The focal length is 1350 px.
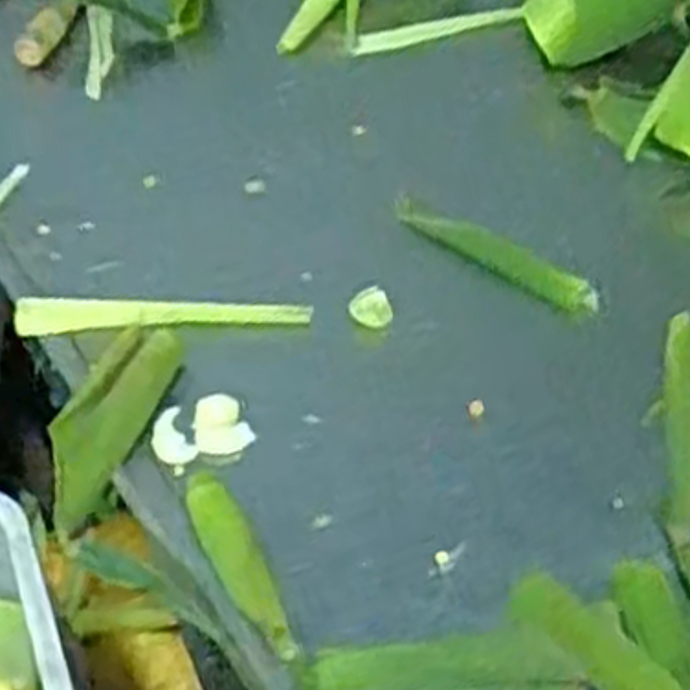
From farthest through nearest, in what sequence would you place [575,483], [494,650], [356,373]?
[356,373] → [575,483] → [494,650]

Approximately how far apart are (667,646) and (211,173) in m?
0.489

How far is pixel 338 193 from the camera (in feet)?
3.051

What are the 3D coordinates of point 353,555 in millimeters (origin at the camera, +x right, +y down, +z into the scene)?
(4, 112, 719)

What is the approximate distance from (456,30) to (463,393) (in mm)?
380

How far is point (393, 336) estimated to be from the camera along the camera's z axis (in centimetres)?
81.9

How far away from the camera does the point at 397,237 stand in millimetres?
891

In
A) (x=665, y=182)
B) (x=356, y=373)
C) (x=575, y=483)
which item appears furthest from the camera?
(x=665, y=182)

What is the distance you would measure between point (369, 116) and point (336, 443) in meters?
0.304

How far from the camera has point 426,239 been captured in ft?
2.897

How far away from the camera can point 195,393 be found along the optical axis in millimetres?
802

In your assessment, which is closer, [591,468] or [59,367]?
[591,468]

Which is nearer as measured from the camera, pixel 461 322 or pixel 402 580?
pixel 402 580

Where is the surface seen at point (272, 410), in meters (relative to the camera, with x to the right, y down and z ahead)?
(-0.042, 0.038, 0.787)

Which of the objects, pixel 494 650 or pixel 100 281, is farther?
pixel 100 281

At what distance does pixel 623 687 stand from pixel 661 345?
0.785ft

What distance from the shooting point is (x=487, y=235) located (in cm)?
87.1

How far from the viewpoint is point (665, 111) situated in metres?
0.889

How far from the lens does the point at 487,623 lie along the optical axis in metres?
0.679

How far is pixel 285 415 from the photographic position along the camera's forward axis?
0.784 m

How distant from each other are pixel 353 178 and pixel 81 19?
0.992 feet

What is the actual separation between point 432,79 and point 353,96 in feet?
0.197

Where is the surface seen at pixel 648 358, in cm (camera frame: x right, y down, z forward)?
(17.6, 0.8, 78.6)
